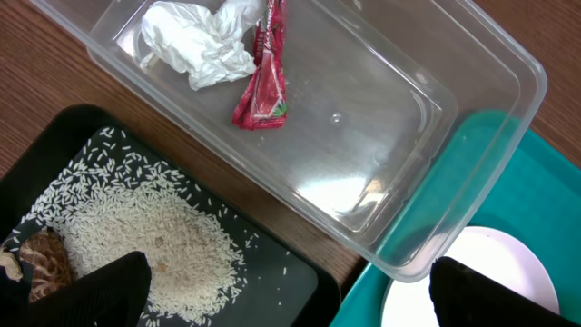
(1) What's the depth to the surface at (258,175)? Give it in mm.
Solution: about 278 mm
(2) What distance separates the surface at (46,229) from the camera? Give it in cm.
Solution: about 24.9 cm
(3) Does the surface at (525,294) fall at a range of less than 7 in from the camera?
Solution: no
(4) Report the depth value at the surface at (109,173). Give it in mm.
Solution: about 260 mm
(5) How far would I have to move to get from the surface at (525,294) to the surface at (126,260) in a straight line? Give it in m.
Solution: about 0.387 m
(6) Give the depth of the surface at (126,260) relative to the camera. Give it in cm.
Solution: about 8.4 cm
